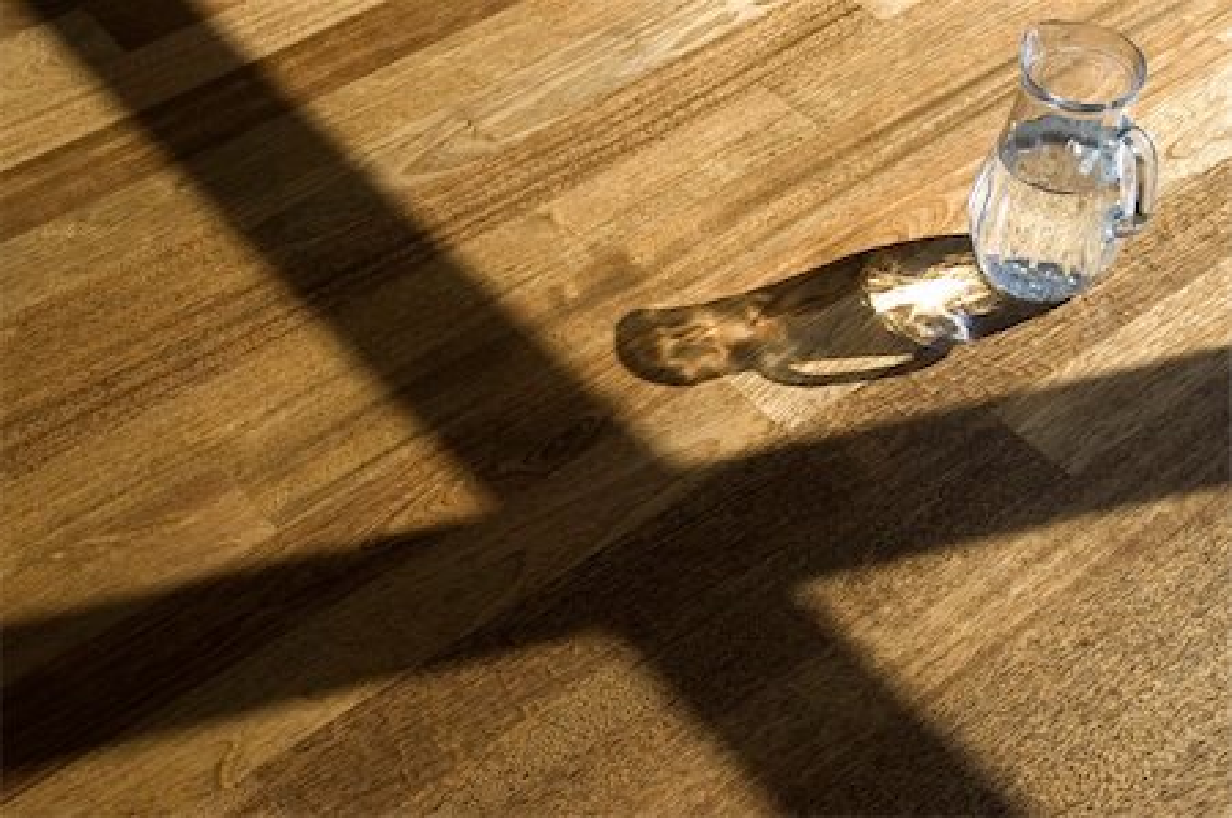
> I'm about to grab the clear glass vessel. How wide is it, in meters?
0.11
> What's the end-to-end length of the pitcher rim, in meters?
0.08
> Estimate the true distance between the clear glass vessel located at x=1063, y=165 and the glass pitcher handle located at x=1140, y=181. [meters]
0.06
